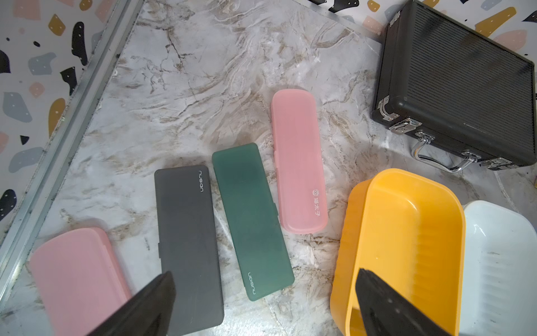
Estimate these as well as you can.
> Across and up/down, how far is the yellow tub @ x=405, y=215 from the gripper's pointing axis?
Aligning the claw with the yellow tub @ x=405, y=215 in gripper coordinates takes 24.9 centimeters right and 12.2 centimeters down.
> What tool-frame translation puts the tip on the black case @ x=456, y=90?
Should be 32.0 centimeters right, 6.5 centimeters up and 27.9 centimeters forward.
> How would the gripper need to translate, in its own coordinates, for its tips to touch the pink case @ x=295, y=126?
To get to the pink case @ x=295, y=126: 4.8 centimeters right, 1.6 centimeters up and 23.9 centimeters forward.
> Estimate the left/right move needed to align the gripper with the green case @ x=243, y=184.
Estimate: 3.1 centimeters left.
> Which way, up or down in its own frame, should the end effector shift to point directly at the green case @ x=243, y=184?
In the gripper's own frame, pointing straight at the green case @ x=243, y=184 requires the gripper to move down.
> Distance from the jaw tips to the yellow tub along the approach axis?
20.5 centimeters forward.
